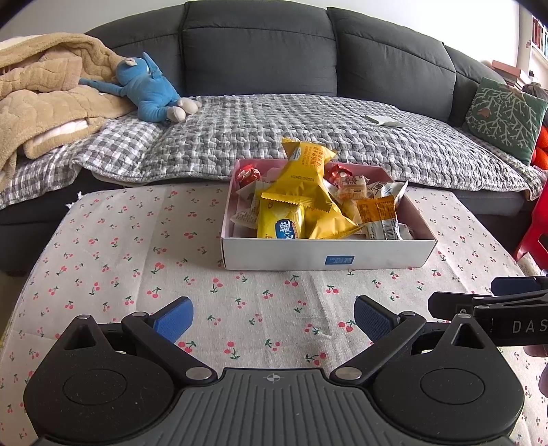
**Question:** If you stretched a string from the white box at 329,255 straight to the blue plush toy at 143,93, how long would it be?
a) 673 mm b) 1071 mm
**Answer:** a

**Question:** If you stretched a string from the orange-and-white wrapper at 378,214 straight to the cherry-print tablecloth at 136,260, how long would it be?
a) 34 mm b) 302 mm c) 147 mm d) 71 mm
**Answer:** b

**Question:** If you stretched a string from the checked quilt at 274,137 straight to the dark grey sofa at 260,55, how long would it be?
a) 1081 mm b) 2246 mm c) 521 mm d) 251 mm
**Answer:** c

**Question:** If you stretched a string from the big yellow packet at 304,178 straight to the point at 250,84, how long would it be?
a) 682 mm b) 86 mm c) 172 mm d) 342 mm
**Answer:** a

**Question:** If you stretched a string from the point at 279,148 straight to the point at 352,371, how long would it be?
a) 425 mm b) 816 mm
**Answer:** a

**Question:** If you stretched a string from the point at 134,223 straight to the point at 150,229, how long would it be?
a) 17 mm b) 4 mm c) 9 mm d) 34 mm
**Answer:** d

